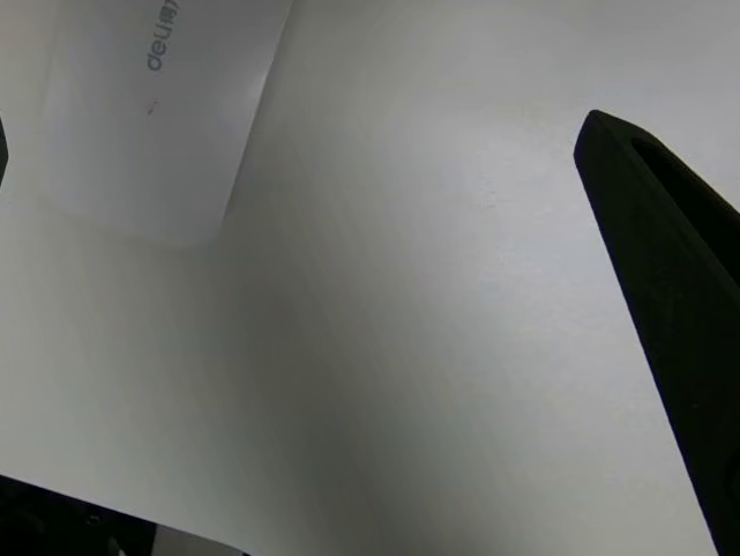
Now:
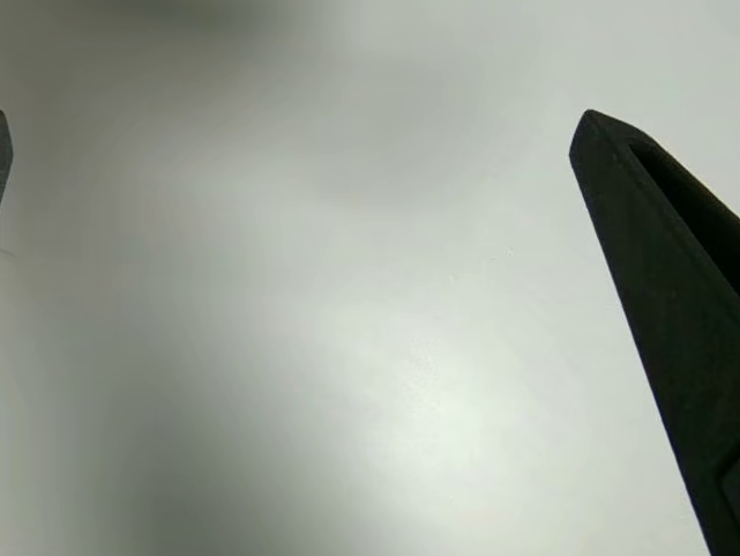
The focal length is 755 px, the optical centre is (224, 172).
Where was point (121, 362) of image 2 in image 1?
[209, 144]
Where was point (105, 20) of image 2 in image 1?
out of view
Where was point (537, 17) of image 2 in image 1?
out of view
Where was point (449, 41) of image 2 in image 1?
out of view
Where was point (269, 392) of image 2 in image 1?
[378, 195]
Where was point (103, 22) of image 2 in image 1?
out of view
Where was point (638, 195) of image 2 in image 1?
on the gripper
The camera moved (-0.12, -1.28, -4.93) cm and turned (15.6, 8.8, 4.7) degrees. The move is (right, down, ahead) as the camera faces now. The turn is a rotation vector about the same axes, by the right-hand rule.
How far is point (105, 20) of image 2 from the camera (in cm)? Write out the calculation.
Same point in image 1: out of view, so can't triangulate
Estimated depth ≈ 28.9 cm
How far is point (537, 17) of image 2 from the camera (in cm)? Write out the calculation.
Same point in image 1: out of view, so can't triangulate
Estimated depth ≈ 28.6 cm
